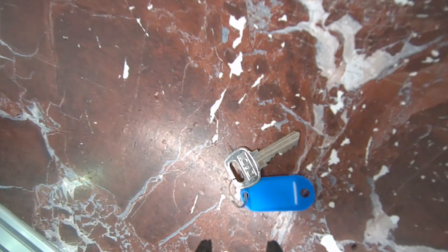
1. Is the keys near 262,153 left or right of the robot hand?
right
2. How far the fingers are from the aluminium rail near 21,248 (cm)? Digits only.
25.2
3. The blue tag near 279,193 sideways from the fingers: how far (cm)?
right 3.0
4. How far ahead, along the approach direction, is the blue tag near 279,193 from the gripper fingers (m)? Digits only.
0.039
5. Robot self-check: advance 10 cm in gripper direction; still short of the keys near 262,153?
no
